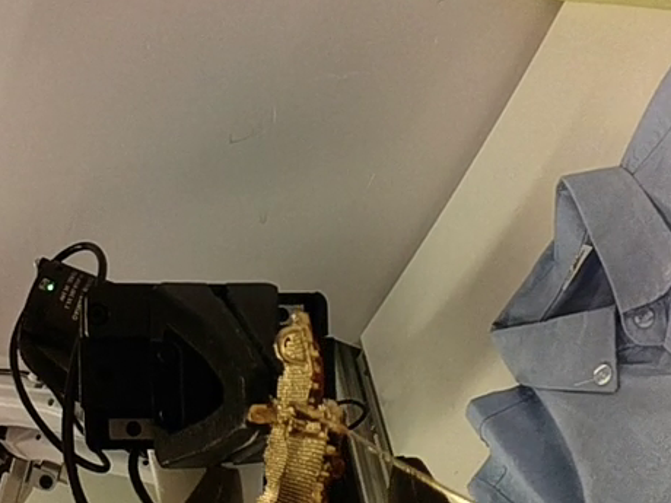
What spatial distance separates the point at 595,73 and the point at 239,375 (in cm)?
38.9

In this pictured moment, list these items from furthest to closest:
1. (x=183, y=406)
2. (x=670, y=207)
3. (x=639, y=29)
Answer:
(x=639, y=29) → (x=670, y=207) → (x=183, y=406)

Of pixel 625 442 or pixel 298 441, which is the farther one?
pixel 625 442

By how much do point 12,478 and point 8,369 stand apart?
346 mm

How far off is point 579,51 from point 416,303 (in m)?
0.292

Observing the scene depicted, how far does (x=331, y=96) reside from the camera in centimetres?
46.7

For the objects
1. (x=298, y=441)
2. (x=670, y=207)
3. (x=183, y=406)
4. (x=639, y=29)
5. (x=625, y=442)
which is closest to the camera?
(x=298, y=441)

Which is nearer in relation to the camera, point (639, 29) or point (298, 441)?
point (298, 441)

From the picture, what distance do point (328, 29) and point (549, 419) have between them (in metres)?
0.374

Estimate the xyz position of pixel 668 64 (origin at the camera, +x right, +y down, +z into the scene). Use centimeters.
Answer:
(24.1, -13.1, 28.9)

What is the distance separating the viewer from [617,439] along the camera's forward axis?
219mm

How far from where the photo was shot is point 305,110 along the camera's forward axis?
471mm

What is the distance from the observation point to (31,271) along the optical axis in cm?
50.6

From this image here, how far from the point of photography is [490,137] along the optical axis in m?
0.487

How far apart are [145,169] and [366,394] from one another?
329mm

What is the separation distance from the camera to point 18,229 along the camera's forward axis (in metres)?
0.482

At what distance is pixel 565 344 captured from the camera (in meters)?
0.281

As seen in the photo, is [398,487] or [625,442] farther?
[625,442]

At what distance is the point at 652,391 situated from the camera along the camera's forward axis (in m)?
0.220

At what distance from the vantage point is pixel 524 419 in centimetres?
28.4

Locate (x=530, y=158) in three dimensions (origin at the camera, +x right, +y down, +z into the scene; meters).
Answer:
(0.173, -0.081, 0.416)

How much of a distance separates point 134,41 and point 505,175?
1.207 feet

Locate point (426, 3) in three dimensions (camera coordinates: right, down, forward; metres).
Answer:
(0.090, -0.237, 0.437)
